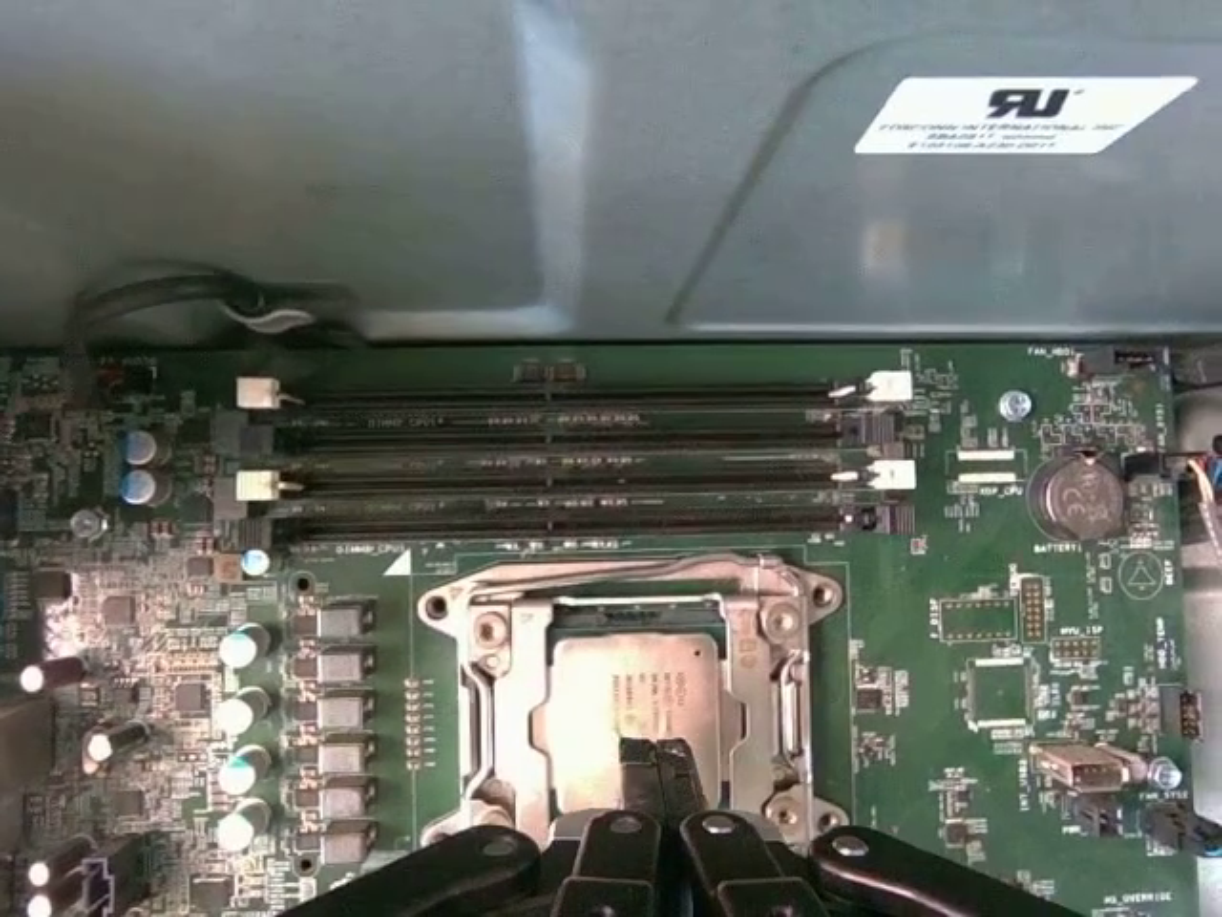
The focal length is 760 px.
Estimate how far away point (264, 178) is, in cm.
10.3
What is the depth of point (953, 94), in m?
0.08
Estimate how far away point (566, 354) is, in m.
0.19
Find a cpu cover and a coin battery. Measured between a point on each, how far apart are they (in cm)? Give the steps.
Cpu cover: at (501, 709), depth ~ 17.5 cm
Coin battery: at (1074, 493), depth ~ 18.6 cm
Difference across the image ~ 14.9 cm
Depth difference = 18.6 - 17.5 = 1.1 cm
Distance = sqrt(difference across the image**2 + depth difference**2) = sqrt(14.9**2 + 1.1**2) = 14.9 cm
